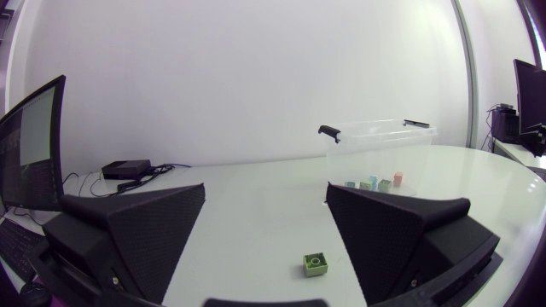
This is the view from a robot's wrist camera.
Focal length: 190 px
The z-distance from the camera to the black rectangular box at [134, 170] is 652mm.
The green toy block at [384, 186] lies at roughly 372mm from the camera.
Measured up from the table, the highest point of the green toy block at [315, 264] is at 23mm.
